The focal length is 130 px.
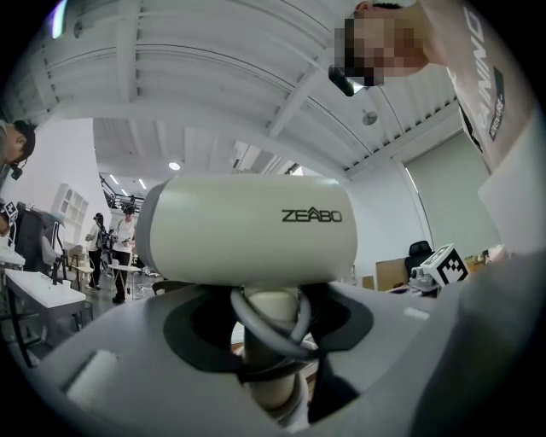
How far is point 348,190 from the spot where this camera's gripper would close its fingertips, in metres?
3.13

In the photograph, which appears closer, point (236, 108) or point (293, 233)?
point (293, 233)

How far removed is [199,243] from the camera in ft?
0.19

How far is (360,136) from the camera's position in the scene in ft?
5.51

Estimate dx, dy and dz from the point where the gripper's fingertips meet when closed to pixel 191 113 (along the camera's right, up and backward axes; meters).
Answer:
(-0.911, 1.228, -0.995)

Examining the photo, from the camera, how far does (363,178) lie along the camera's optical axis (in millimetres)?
2322

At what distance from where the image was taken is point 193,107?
1124 millimetres

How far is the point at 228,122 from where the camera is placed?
51.83 inches

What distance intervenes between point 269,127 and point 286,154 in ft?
1.55

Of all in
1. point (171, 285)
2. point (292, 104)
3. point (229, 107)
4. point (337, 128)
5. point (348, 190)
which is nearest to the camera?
point (171, 285)

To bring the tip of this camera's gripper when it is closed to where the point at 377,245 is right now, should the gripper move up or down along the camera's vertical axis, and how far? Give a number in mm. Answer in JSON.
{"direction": "down", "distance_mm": 493}

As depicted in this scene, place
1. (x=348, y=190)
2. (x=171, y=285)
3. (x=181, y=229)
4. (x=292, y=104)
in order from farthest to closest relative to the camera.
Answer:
(x=348, y=190)
(x=292, y=104)
(x=171, y=285)
(x=181, y=229)

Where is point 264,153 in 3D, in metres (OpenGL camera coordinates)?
(-0.299, 3.025, -5.814)

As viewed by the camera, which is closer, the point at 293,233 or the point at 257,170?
the point at 293,233

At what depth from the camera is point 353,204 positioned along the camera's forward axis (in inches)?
98.20

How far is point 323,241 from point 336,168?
2832 mm

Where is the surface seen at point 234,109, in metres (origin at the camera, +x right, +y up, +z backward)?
(-0.465, 1.373, -1.347)

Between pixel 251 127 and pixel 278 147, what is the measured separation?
18.16 inches

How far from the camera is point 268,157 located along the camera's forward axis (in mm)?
6070

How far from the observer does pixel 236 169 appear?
263.98 inches

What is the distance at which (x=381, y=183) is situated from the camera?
1.98m

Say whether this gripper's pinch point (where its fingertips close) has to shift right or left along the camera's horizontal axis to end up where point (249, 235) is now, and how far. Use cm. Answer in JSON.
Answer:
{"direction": "left", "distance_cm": 1.8}

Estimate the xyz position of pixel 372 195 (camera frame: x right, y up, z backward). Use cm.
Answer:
(201.8, 39.8, -213.7)

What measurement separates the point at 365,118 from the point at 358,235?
2108 mm

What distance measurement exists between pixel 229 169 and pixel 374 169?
22.787 feet

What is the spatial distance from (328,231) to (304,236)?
0.01 metres

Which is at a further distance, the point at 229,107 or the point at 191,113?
the point at 229,107
